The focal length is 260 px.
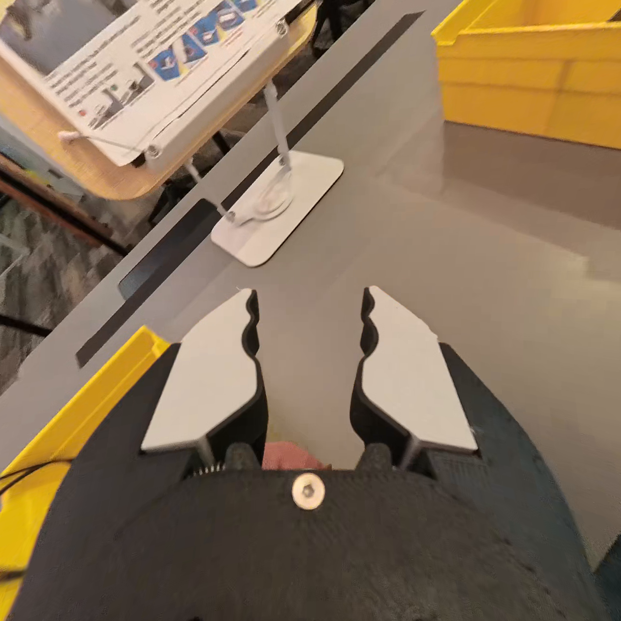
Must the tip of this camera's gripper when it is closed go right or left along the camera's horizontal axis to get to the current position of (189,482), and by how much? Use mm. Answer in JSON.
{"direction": "left", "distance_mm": 24}

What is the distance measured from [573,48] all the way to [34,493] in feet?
2.177

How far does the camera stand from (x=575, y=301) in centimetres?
22.2

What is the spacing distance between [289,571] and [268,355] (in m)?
0.285

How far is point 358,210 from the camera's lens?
36.5cm

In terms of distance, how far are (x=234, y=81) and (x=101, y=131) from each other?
14.6 cm

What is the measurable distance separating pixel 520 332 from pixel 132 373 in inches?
15.13

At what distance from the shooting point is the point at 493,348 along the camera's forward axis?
0.758ft

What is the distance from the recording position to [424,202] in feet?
1.072

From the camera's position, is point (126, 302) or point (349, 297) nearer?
point (349, 297)

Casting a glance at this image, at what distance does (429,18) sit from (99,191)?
2.217 ft

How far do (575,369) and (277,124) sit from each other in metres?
0.450

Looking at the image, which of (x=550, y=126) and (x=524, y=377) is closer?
(x=524, y=377)

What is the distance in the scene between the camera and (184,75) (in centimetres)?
27.4

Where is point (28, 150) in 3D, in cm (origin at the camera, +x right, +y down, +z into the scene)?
(-292.1, -166.1, 270.0)

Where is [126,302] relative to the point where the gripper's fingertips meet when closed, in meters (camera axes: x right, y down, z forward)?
(-0.348, -0.004, 0.351)

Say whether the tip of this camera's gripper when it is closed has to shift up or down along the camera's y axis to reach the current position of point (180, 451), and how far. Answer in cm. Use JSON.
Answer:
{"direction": "down", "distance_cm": 4.2}

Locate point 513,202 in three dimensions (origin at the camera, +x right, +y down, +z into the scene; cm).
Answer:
(21.9, -11.6, 28.1)

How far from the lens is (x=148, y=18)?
26.9 cm

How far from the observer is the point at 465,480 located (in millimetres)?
54

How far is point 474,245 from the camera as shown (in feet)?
0.914

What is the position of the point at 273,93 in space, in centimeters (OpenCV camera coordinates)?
(-4.7, -28.0, 33.7)

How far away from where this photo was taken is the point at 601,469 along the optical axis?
17.6 cm

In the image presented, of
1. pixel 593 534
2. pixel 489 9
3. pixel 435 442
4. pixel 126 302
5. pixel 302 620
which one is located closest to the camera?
pixel 302 620

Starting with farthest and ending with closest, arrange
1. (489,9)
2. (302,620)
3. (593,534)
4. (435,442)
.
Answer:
1. (489,9)
2. (593,534)
3. (435,442)
4. (302,620)

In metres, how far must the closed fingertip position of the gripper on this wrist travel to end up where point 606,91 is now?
0.336
